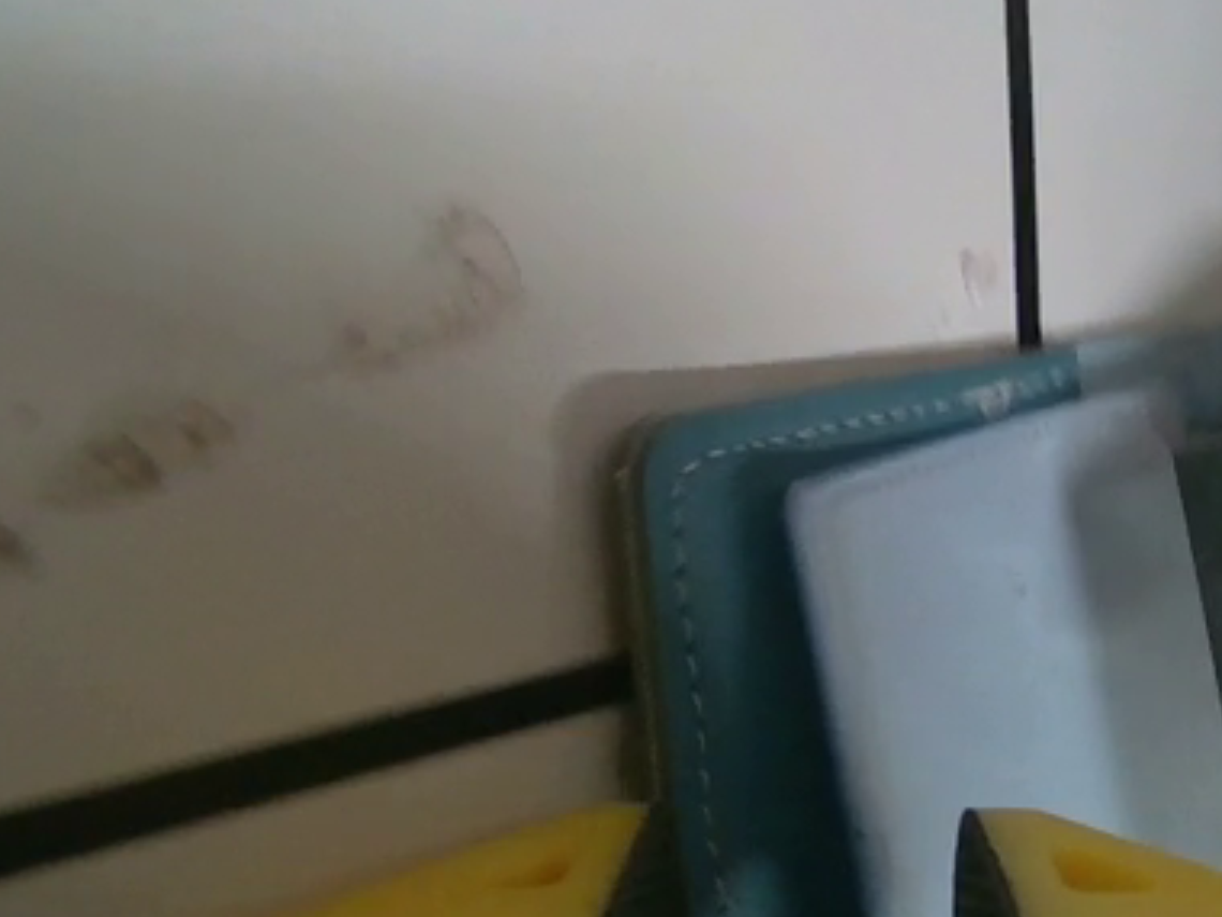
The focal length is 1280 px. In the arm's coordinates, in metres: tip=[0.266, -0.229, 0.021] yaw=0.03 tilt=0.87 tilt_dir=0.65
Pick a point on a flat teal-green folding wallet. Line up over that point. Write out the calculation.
Flat teal-green folding wallet: pixel (709, 654)
Where the gripper would land: (743, 839)
Error right in the image ≈ -0.003 m
Error up in the image ≈ 0.015 m
Image right, in the arm's axes = (cos(yaw), sin(yaw)) = (cos(0.03), sin(0.03)) = (1.000, 0.030)
Image up, in the arm's axes = (-sin(yaw), cos(yaw)) = (-0.030, 1.000)
Move = error right · image right + error up · image up = -0.003 · (1.000, 0.030) + 0.015 · (-0.030, 1.000) = (-0.003, 0.015) m
Target = tip + move = (0.266, -0.229) + (-0.003, 0.015) = (0.263, -0.214) m
Distance to move = √((-0.003)² + 0.015²) = 0.015 m
Already lined up (within 0.02 m)? 0.015 < 0.02, so yes
